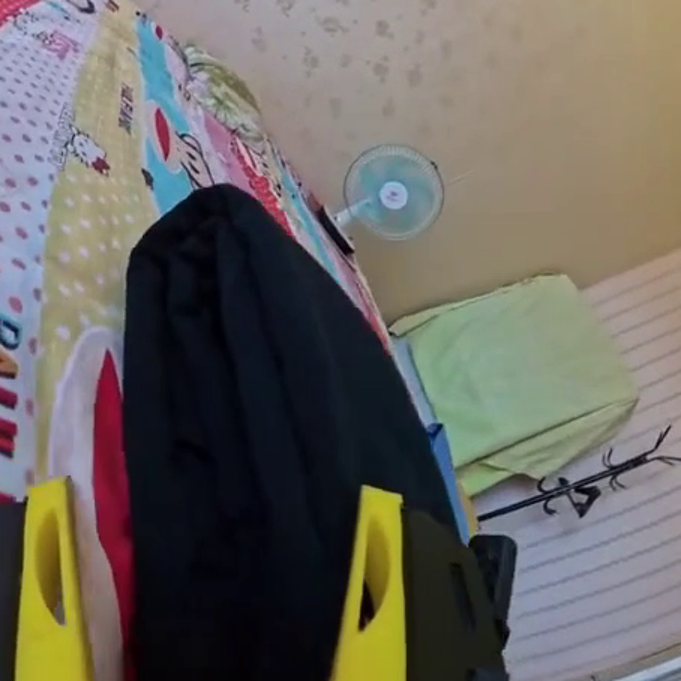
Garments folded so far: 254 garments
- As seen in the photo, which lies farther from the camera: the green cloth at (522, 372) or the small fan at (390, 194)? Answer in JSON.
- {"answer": "green cloth"}
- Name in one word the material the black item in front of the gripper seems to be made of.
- fabric
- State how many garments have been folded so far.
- 254 garments
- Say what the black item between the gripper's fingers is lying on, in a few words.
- a colorful cartoon-print sheet
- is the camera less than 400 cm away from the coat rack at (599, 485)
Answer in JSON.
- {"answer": true}
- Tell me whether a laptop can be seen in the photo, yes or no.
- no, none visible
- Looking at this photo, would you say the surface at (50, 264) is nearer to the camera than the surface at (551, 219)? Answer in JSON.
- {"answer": true}
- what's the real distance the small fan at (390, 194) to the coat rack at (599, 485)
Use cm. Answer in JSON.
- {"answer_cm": 182}
